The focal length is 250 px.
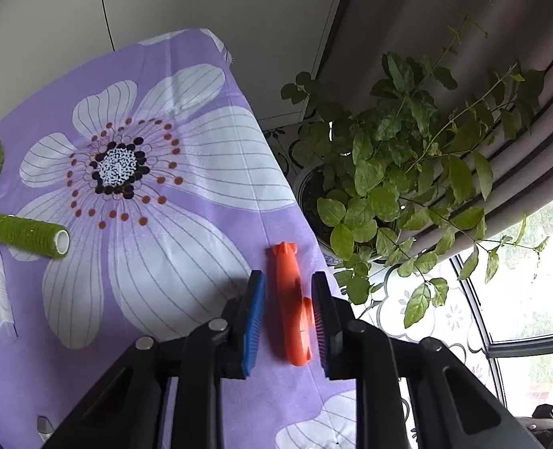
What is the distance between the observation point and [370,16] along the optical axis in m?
0.418

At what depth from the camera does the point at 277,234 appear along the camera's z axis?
14.6cm

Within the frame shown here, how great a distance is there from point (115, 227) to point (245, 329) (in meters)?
0.113

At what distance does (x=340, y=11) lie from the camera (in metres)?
0.464

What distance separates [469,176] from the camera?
311 millimetres

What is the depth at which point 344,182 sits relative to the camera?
1.395 feet

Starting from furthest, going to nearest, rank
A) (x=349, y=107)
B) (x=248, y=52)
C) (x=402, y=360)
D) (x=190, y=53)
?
1. (x=349, y=107)
2. (x=248, y=52)
3. (x=190, y=53)
4. (x=402, y=360)

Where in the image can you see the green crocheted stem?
(23, 234)

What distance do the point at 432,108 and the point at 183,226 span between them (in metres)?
0.337

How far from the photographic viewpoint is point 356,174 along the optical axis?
279 millimetres

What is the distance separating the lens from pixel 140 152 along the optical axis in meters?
0.155

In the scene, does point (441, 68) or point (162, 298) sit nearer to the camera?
point (162, 298)

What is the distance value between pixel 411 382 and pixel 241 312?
6.7cm

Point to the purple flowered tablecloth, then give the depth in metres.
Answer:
[160,308], 0.122 metres

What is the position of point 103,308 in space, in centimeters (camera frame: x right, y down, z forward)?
(-10.5, 5.1, 11.6)

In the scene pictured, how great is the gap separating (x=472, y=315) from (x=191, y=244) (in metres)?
1.068

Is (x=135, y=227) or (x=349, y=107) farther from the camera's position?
(x=349, y=107)

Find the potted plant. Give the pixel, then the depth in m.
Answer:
(404, 180), 0.360 m

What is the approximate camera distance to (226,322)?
0.084 metres

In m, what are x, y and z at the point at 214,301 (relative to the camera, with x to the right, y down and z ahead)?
(-0.034, 0.042, 0.128)
